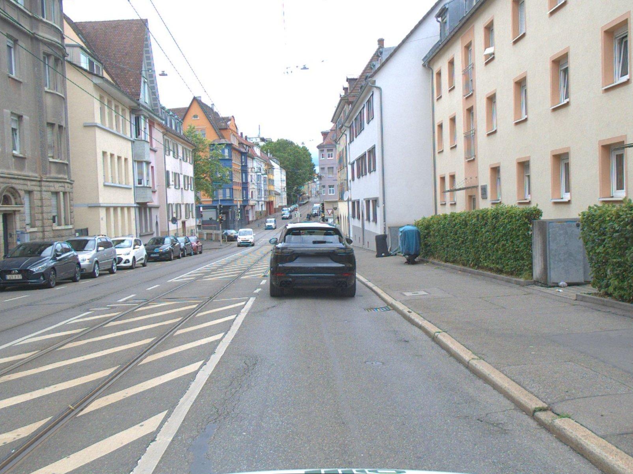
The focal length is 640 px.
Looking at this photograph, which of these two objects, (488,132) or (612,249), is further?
(488,132)

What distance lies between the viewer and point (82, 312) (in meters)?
13.3

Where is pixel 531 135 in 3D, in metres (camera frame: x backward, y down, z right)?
(-20.39, -3.11, 6.89)

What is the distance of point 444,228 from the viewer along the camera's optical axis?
69.6 ft

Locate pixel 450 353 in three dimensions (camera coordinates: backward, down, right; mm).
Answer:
(-7791, 1354, 1635)

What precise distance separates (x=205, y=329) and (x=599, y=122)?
1132cm

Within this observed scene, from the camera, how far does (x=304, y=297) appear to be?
566 inches

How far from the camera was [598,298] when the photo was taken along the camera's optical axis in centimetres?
1032

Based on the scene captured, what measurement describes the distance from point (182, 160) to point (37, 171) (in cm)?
3688

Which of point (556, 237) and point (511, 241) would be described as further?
point (511, 241)

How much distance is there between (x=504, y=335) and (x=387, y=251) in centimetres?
2295

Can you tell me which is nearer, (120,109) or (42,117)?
(42,117)

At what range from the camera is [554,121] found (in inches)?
732

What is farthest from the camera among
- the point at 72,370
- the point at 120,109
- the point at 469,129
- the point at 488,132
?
the point at 120,109

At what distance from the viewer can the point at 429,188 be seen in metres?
35.4

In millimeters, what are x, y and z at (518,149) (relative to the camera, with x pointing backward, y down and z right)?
(-21646, -2828, 6858)

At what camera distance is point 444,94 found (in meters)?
31.9

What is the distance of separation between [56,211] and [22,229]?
149 inches

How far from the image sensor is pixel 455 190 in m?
26.6

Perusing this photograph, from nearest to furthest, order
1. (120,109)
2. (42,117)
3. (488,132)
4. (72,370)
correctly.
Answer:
1. (72,370)
2. (488,132)
3. (42,117)
4. (120,109)

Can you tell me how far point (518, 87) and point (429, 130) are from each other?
531 inches

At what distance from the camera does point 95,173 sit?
38.1 meters

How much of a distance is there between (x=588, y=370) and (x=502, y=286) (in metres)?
7.78
